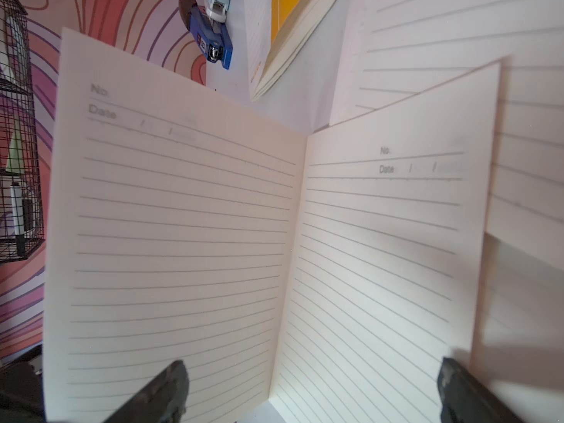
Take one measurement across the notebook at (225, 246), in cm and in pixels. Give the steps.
Real span ~ 17.9 cm
Edge pixels: (49, 233), (479, 266)
Span in the image = sqrt((479 - 49)**2 + (266 - 233)**2) = 431 px
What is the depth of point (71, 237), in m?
0.117
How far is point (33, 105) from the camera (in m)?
0.434
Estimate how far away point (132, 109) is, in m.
0.121
